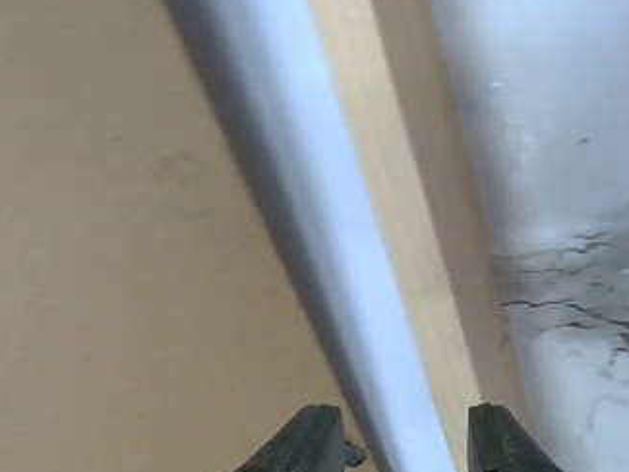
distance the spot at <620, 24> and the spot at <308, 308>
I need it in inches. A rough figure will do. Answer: About 5 inches apart.
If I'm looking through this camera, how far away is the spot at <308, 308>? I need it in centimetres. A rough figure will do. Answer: Somewhere near 22 centimetres.
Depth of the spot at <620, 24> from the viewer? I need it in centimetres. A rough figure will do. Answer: Its depth is about 14 centimetres.
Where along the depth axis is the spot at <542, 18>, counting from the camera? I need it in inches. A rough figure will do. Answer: Close to 6 inches.
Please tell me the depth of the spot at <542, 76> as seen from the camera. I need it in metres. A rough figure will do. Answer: It's 0.15 metres away.
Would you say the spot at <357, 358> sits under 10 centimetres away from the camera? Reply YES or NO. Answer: NO
